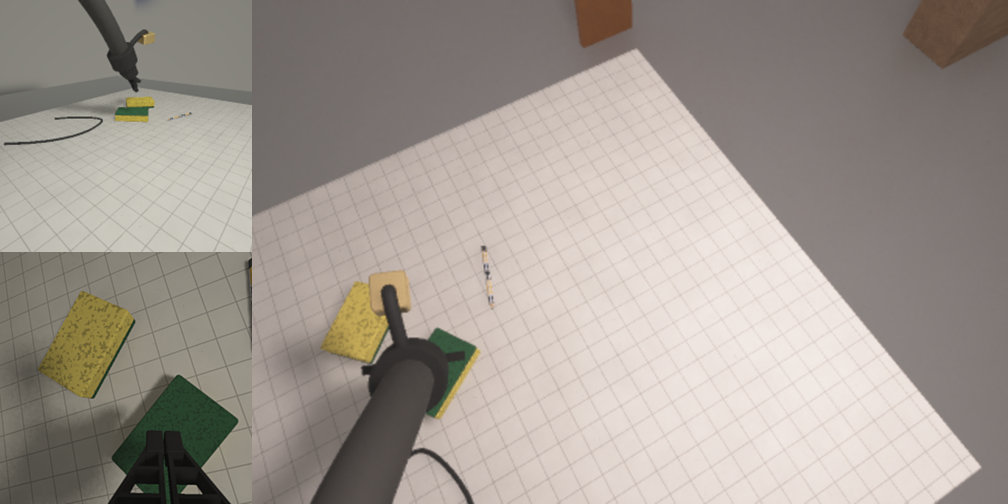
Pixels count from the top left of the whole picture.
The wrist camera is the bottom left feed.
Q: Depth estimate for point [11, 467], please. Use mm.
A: I'd estimate 276 millimeters.
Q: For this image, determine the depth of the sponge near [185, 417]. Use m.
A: It's 0.187 meters away.
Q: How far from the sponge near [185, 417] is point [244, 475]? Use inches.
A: It's about 3.0 inches.
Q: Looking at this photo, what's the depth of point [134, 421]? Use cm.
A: It's roughly 23.0 centimeters from the lens.
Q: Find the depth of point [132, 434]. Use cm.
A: 20.2 centimeters, roughly.
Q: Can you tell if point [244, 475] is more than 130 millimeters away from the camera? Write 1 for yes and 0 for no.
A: 1
